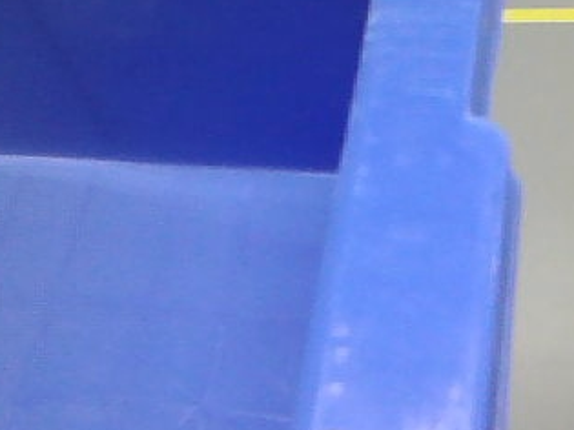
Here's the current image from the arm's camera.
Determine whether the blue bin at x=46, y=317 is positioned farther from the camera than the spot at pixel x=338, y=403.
yes
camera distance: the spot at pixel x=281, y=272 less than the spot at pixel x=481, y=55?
no
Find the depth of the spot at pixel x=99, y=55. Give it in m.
0.284 meters
